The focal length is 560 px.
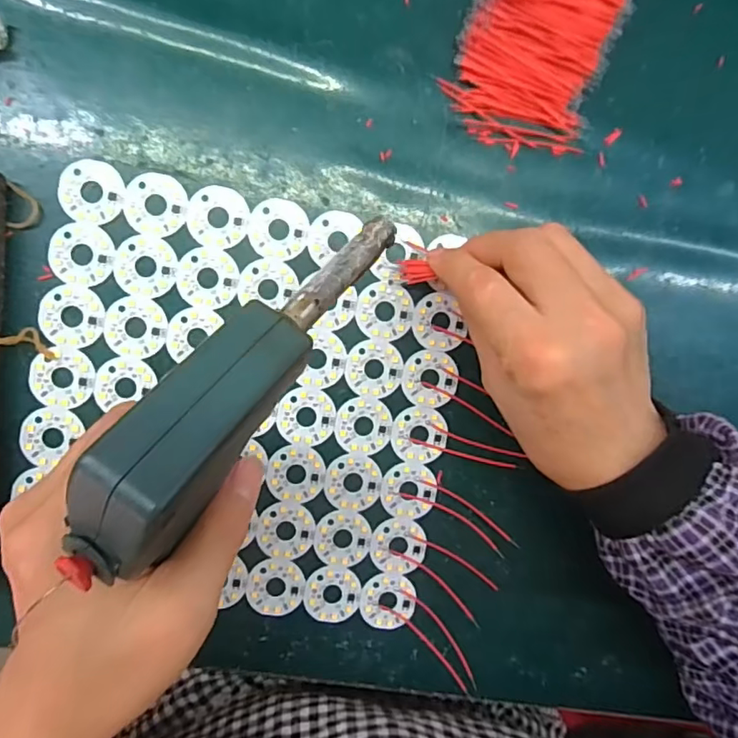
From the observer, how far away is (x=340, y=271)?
218 millimetres

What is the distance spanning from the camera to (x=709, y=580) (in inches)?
10.34

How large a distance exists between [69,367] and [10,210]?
0.265ft

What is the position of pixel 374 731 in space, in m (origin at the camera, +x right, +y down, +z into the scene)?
(0.002, 0.172, 0.272)

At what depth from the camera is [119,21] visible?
25.2 centimetres

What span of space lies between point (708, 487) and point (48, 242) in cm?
32.5

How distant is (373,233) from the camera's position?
23.7 cm

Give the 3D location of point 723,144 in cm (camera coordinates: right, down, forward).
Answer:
(19.4, -12.4, 31.6)

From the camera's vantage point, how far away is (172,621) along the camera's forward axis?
18.4 cm

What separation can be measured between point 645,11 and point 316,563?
345 mm

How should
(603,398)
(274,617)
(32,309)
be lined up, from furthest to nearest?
1. (274,617)
2. (32,309)
3. (603,398)

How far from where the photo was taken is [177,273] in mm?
272

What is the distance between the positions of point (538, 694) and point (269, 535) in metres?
0.18

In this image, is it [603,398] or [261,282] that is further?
[261,282]

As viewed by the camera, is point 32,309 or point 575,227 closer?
point 32,309

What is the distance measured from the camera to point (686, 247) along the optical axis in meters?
0.32

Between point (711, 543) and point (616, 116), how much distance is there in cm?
21.7

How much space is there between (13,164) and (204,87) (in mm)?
100

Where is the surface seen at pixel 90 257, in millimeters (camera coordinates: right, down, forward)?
(-138, -56, 264)

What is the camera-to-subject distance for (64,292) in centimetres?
26.3

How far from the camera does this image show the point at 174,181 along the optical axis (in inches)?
10.50

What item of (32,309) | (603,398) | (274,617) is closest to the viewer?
(603,398)
